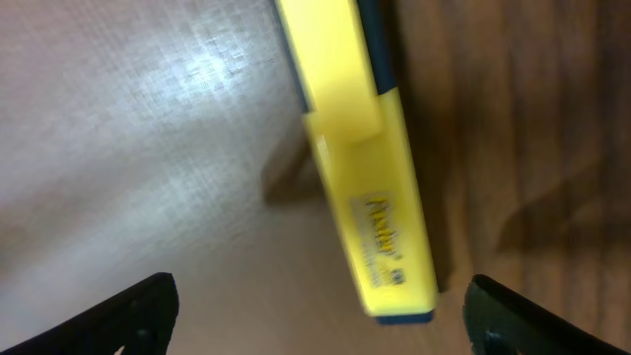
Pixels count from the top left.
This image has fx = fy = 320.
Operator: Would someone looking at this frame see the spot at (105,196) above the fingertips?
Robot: Yes
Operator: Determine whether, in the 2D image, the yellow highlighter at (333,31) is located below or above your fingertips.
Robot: Above
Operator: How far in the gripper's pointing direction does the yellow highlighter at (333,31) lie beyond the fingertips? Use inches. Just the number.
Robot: 0.3
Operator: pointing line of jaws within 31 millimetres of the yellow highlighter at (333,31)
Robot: No
